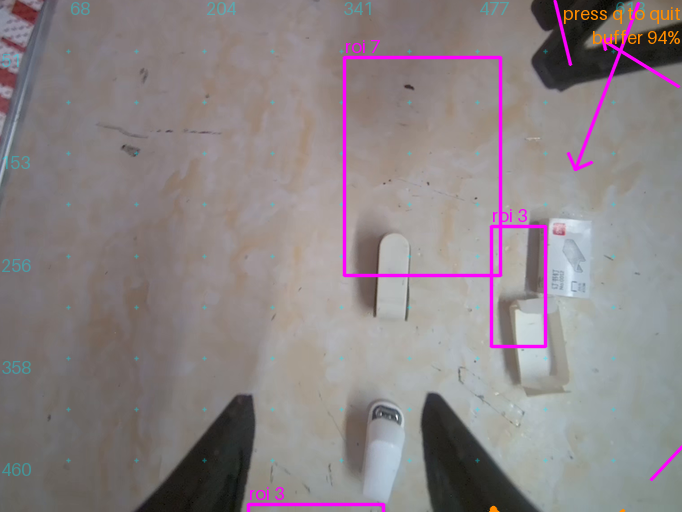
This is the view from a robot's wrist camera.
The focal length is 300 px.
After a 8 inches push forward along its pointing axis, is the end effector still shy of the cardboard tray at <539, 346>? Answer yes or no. no
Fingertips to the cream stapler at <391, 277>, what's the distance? ~5.5 inches
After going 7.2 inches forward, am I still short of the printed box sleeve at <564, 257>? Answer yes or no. no
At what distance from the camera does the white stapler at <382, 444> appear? ~8.4 inches
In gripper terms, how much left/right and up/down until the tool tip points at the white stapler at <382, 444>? 1.3 inches to the right / 5.0 inches down
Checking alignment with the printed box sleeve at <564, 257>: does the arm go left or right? right
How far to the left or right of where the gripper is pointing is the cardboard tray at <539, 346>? 6.3 inches to the right
